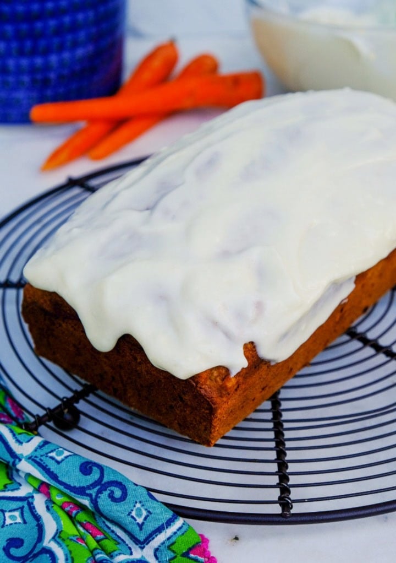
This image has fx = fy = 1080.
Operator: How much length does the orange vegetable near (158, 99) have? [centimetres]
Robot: About 17.0cm
